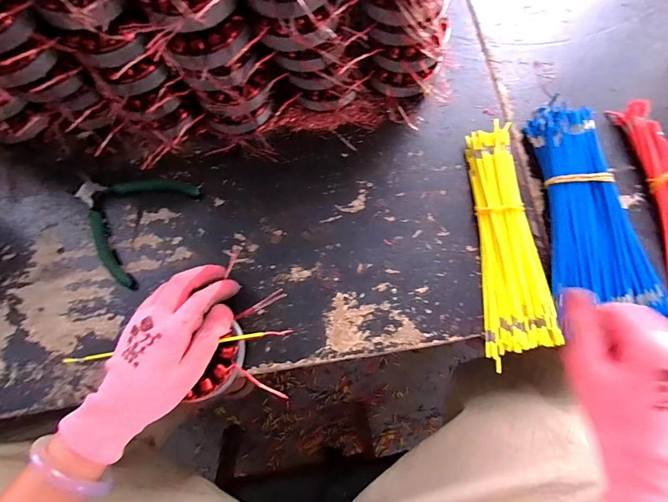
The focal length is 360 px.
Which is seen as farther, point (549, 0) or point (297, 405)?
point (297, 405)

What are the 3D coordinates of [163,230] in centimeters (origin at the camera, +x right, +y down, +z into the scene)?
(-19.5, -2.3, 41.4)

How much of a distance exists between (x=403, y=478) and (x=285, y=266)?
31.0 centimetres

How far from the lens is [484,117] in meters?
0.43

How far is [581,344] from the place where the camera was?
28.3 cm

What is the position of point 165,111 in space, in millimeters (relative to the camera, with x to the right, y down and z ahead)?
(-189, -157, 408)

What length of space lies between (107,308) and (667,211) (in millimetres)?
607

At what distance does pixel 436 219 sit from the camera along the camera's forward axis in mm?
404

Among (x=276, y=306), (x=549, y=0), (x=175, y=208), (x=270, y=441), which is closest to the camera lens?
(x=276, y=306)

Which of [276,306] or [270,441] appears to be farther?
[270,441]

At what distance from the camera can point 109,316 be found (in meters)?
0.39

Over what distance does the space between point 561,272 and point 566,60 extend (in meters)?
0.27

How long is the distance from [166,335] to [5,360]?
218 mm

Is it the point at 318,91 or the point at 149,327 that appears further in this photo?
the point at 318,91

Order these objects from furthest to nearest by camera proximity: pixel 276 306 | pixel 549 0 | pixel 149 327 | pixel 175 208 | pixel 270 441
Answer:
1. pixel 270 441
2. pixel 549 0
3. pixel 175 208
4. pixel 276 306
5. pixel 149 327

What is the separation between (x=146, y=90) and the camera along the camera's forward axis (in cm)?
37.3

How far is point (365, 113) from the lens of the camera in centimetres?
44.2

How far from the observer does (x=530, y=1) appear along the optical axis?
0.48m

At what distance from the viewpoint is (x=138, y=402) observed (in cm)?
29.3

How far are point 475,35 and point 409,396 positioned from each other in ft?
2.47

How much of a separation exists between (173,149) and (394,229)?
0.890ft

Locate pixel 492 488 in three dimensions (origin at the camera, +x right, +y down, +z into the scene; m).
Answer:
(0.164, 0.246, 0.377)

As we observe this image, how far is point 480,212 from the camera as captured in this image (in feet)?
1.28
